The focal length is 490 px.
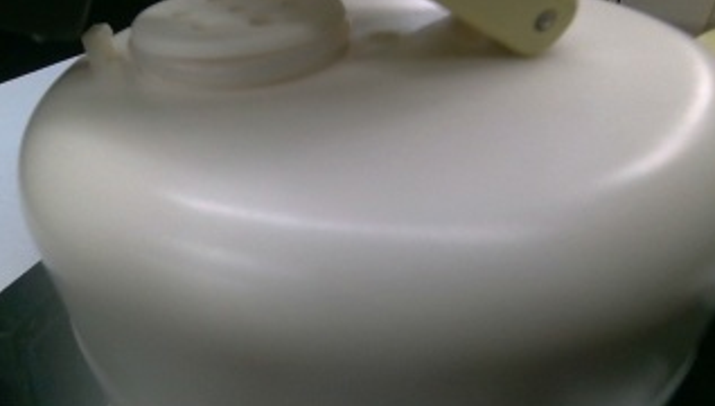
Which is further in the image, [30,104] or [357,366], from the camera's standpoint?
[30,104]

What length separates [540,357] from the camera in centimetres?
4.9

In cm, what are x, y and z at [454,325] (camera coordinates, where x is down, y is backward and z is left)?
(1.1, -4.6, -0.9)

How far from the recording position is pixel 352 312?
0.151 ft

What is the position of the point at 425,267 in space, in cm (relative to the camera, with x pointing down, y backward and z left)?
(0.6, -4.7, -0.6)

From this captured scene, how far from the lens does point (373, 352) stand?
0.046 metres

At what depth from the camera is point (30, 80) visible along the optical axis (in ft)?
1.187

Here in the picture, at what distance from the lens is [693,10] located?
3.663ft

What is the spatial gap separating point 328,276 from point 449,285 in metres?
0.011

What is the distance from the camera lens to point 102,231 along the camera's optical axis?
0.169 ft

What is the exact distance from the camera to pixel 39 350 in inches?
2.41

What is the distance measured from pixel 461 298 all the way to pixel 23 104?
37.6 centimetres

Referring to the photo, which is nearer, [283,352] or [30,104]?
[283,352]

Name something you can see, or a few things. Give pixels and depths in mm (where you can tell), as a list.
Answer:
- round perforated cap (240,32)
- cream round container (380,256): 47 mm

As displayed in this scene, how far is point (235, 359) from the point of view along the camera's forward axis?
4.8cm
